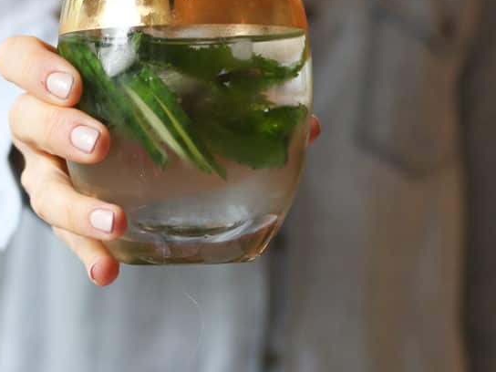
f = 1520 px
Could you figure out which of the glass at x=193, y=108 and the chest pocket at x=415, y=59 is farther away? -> Probably the chest pocket.
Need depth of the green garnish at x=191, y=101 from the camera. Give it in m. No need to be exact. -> Close to 0.48 m.
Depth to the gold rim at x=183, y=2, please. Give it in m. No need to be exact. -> 0.48 m.
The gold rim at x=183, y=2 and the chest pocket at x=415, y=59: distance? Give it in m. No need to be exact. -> Around 0.48 m.
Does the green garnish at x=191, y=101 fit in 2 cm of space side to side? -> no
